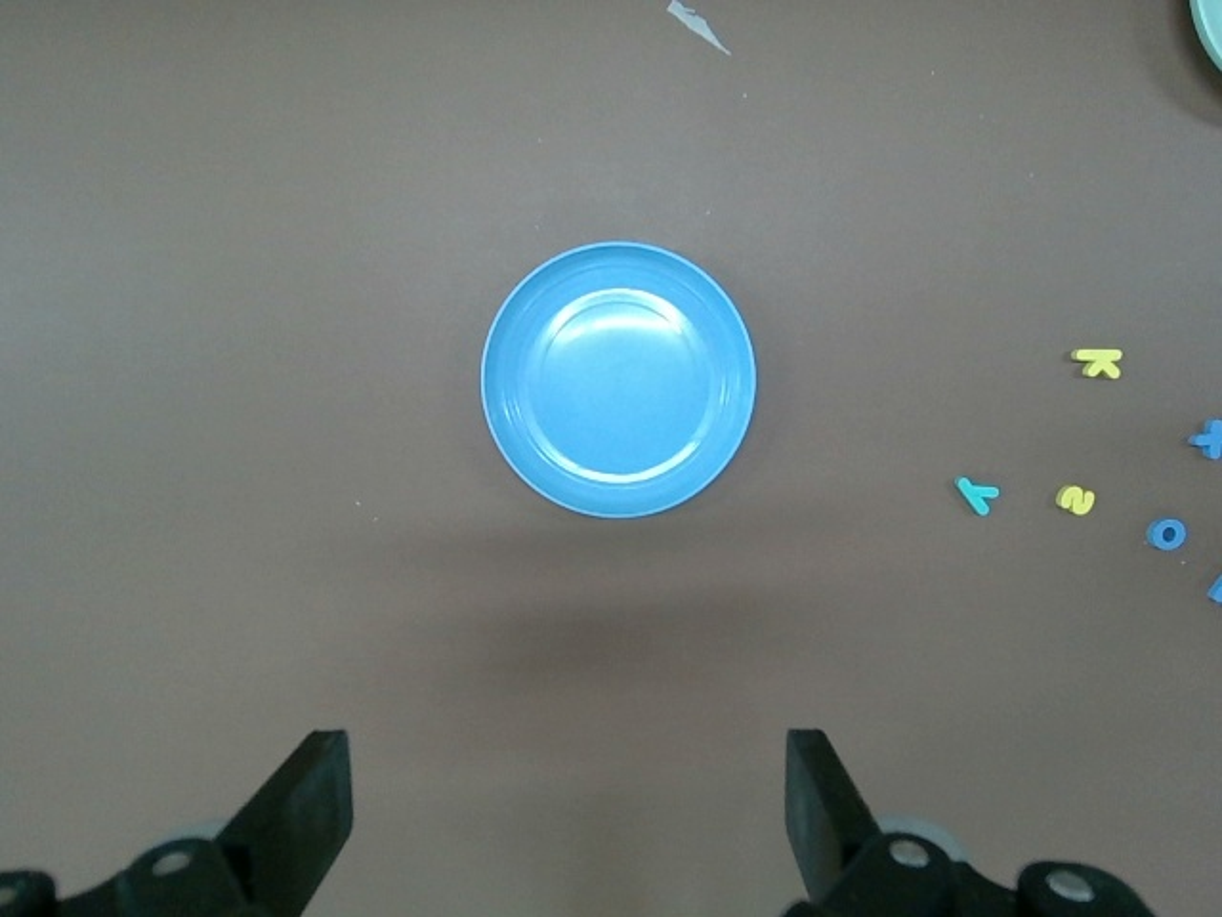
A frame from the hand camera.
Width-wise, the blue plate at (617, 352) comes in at 19.7 cm.
